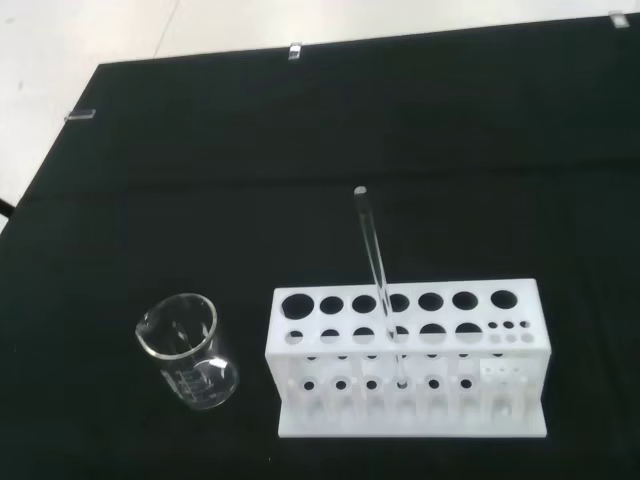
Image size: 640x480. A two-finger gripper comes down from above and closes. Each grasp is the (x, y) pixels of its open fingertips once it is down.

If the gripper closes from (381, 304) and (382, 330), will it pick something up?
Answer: No

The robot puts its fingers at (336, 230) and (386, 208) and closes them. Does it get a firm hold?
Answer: Yes

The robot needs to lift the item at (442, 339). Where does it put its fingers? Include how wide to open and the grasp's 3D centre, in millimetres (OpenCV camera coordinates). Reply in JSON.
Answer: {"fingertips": [[352, 204], [397, 220]], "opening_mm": 36, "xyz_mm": [35, -20, 422]}

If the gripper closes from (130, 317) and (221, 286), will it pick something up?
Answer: No

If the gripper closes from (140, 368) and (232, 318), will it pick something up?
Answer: Yes

